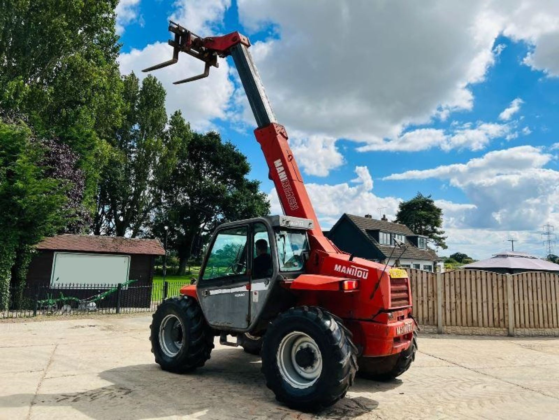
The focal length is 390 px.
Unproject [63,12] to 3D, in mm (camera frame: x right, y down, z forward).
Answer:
(-10455, -9526, 18875)

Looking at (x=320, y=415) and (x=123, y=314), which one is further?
(x=123, y=314)

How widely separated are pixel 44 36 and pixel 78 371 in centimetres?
1832

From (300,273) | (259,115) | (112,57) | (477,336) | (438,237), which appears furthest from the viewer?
(438,237)

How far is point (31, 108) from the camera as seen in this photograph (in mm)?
18781

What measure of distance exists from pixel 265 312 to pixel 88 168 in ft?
64.8

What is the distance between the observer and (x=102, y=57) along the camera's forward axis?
21.4 meters

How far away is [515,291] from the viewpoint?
10617 millimetres

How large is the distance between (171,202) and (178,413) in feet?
113

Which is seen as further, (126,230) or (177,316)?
(126,230)

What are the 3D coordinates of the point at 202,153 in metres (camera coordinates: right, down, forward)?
(-7.64, -5.60, 38.56)

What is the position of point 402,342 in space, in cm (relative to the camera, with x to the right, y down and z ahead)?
(166, 178, 526)

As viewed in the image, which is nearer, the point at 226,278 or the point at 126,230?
the point at 226,278

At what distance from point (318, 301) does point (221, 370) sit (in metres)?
2.29

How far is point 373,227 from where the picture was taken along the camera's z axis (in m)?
37.1

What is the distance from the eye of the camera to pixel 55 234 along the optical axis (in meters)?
17.0

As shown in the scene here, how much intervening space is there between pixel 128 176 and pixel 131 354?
92.2 feet

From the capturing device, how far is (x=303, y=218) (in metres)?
5.81

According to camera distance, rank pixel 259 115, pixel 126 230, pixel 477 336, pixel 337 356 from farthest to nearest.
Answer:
1. pixel 126 230
2. pixel 477 336
3. pixel 259 115
4. pixel 337 356

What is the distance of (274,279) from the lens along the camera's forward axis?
5.11 m

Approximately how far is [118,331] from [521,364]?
31.0 ft

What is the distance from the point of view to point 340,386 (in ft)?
13.7

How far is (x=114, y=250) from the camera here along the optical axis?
58.4 ft
